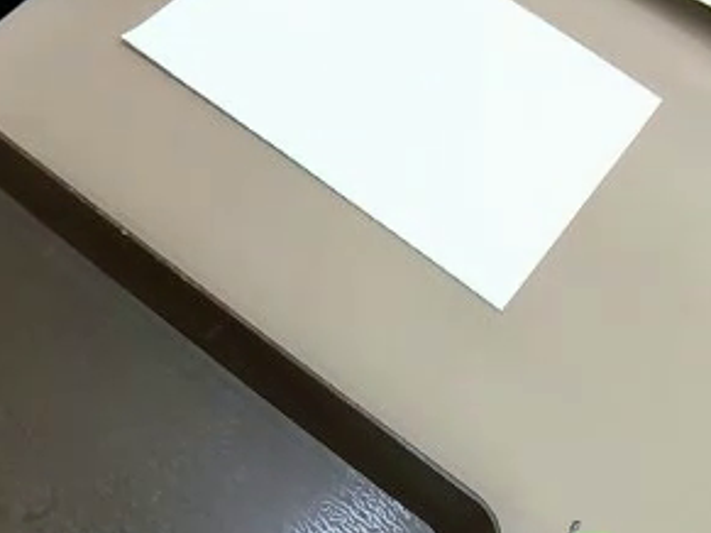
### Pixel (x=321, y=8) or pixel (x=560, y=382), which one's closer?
Pixel (x=560, y=382).

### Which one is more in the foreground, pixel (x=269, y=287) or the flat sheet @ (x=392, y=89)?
Pixel (x=269, y=287).

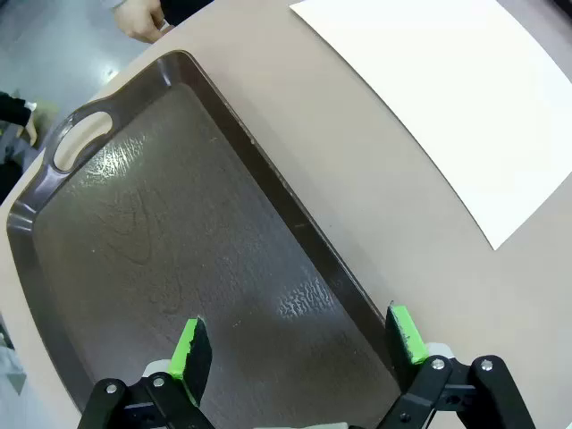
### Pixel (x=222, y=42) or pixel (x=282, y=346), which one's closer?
Pixel (x=282, y=346).

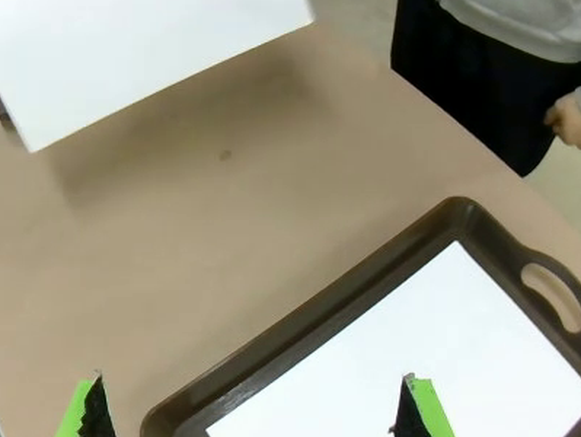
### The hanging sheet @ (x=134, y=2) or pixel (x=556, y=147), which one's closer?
The hanging sheet @ (x=134, y=2).

